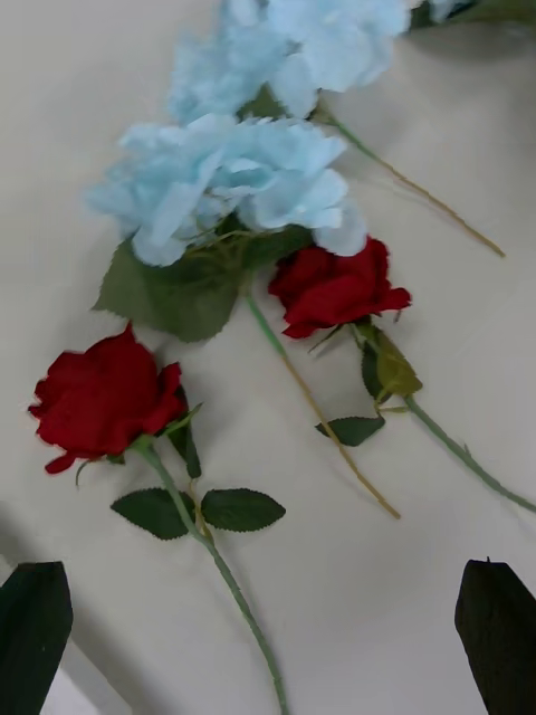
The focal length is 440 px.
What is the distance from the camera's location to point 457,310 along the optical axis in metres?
0.352

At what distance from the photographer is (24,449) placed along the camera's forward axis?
0.942ft

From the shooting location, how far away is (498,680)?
0.288 ft

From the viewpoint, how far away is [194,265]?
0.311m

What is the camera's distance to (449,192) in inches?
14.30

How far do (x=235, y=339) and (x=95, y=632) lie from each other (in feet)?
0.707

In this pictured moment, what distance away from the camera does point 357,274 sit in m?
0.275

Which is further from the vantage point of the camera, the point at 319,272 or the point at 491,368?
the point at 491,368

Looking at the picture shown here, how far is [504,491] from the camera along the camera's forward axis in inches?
13.44

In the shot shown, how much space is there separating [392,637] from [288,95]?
1.224 ft

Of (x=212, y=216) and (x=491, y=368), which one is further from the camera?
(x=491, y=368)

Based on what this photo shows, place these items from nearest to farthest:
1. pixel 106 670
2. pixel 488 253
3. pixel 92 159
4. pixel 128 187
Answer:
1. pixel 128 187
2. pixel 106 670
3. pixel 92 159
4. pixel 488 253

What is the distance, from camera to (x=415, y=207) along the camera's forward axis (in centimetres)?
35.6

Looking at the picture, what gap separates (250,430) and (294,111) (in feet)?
0.690

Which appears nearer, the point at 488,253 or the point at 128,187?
the point at 128,187

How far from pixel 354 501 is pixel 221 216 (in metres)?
0.218

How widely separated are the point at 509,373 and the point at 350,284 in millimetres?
179

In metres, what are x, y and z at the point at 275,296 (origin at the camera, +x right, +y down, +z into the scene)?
(0.007, -0.046, 0.327)

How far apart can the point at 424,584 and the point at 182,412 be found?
0.723ft

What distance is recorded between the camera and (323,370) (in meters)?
0.327

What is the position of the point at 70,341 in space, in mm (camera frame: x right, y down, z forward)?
(-133, -11, 299)

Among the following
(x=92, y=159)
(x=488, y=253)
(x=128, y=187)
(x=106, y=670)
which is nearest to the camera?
(x=128, y=187)

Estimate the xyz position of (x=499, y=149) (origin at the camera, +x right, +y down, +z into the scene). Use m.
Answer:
(0.204, -0.182, 0.377)
